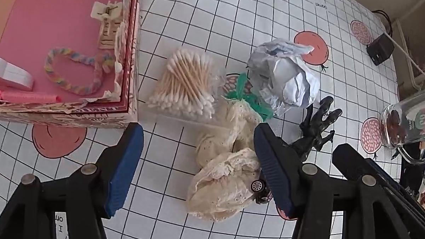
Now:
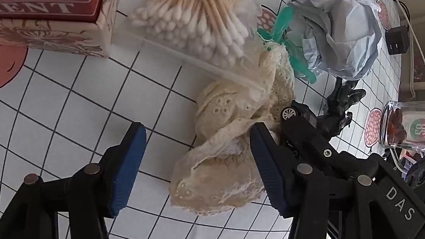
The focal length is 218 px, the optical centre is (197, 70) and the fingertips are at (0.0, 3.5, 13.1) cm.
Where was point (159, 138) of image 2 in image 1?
[176, 173]
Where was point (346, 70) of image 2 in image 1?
[292, 104]
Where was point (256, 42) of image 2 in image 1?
[222, 102]
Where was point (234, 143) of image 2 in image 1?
[222, 168]
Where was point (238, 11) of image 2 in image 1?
[208, 86]
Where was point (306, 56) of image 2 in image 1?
[266, 101]
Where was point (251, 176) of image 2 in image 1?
[237, 188]
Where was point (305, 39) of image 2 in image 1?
[261, 90]
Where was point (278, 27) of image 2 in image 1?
[239, 87]
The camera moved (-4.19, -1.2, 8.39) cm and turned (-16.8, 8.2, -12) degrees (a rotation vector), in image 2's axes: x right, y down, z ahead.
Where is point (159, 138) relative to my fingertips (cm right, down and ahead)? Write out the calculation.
In image 1: (176, 173)
Lens distortion: too large to triangulate
Depth by eye ≈ 13.6 cm
Right of the camera ≈ -2.5 cm
Down from the camera ≈ 4.4 cm
From the fingertips = (right, down, depth) - fingertips = (-2.5, 4.4, 13.6) - (0.0, 3.5, 13.1) = (-2.5, 0.9, 0.5) cm
Between the fingers? maybe
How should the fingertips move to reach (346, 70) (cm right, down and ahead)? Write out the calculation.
In image 1: (292, 104)
Lens distortion: too large to triangulate
Depth by eye ≈ 11.8 cm
Right of the camera ≈ 9.8 cm
Down from the camera ≈ 0.0 cm
From the fingertips = (right, down, depth) - fingertips = (9.8, 0.0, 11.8) - (0.0, 3.5, 13.1) = (9.8, -3.5, -1.3) cm
Between the fingers? no
